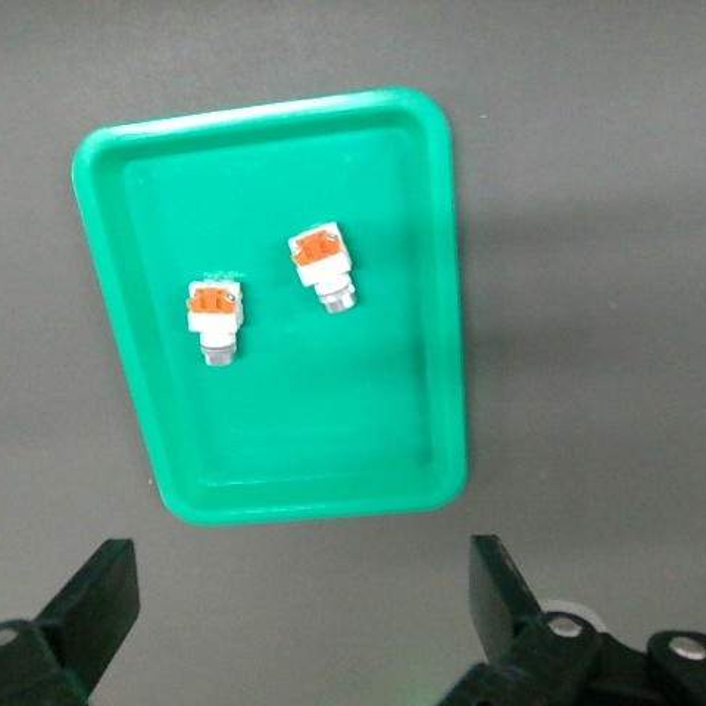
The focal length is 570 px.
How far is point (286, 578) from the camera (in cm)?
56.3
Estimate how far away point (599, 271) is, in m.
0.436
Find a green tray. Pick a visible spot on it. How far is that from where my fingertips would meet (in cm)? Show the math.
Where the fingertips would meet: pixel (305, 574), depth ≈ 16.4 cm
Green tray: pixel (334, 412), depth ≈ 49.1 cm
Forward = object depth − fingertip depth = 49.1 − 16.4 = 32.7 cm
Right of the fingertips ≈ 0.5 cm
Down from the fingertips ≈ -1.7 cm
Straight-line distance = √(forward² + right² + down²) = √(32.7² + 0.5² + (-1.7)²) = 32.7 cm
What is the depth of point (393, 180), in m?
0.417
